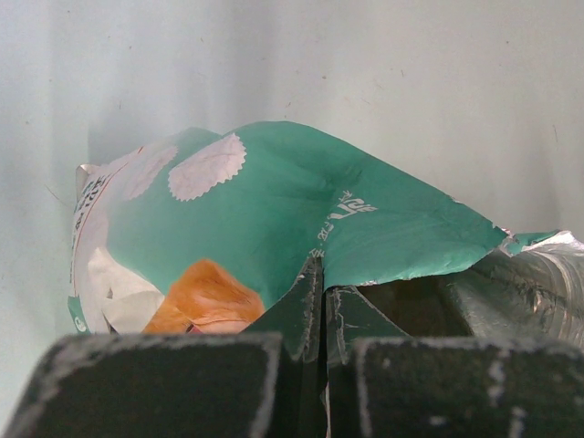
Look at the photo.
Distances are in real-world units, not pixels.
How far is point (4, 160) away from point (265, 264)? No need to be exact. 15 inches
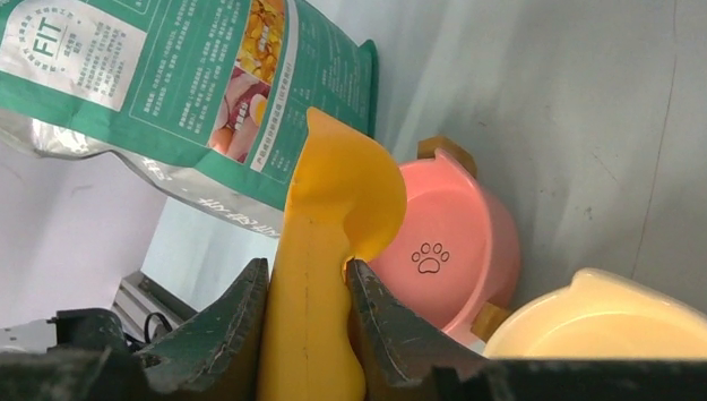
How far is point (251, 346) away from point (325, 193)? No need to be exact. 3 inches
